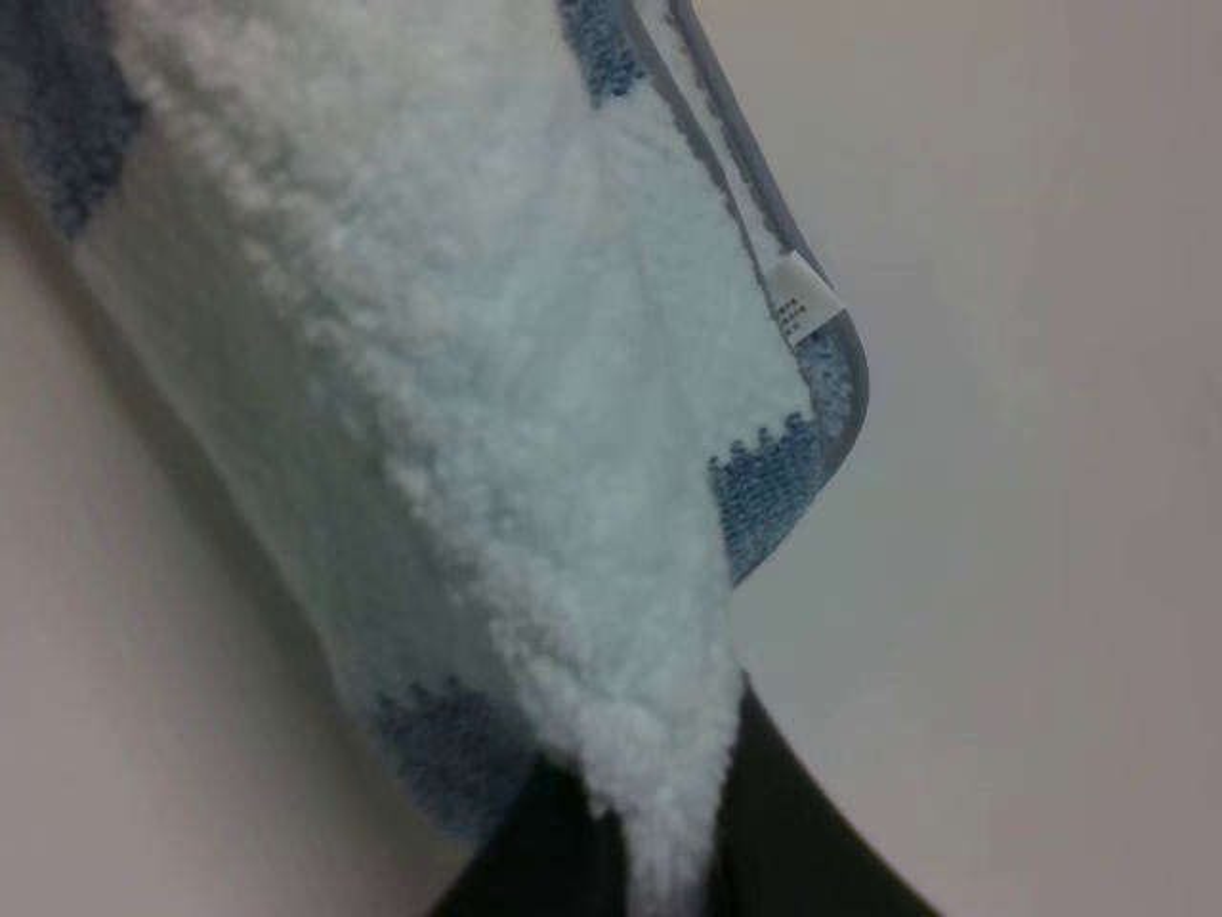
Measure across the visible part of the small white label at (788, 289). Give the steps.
Real size ~ 2.1 cm
Opposite edges: (773, 268), (818, 328)
Size in pixels = sqrt((818 - 773)**2 + (328 - 268)**2) = 75 px
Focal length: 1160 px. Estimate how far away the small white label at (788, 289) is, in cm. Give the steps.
Distance = focal length * real size / size in pixels = 1160 * 2.1 / 75 = 32.5 cm
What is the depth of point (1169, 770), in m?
0.38
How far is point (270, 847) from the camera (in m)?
0.28
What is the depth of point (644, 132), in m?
0.27
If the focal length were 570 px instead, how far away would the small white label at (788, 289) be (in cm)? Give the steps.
Distance = focal length * real size / size in pixels = 570 * 2.1 / 75 = 16.0 cm
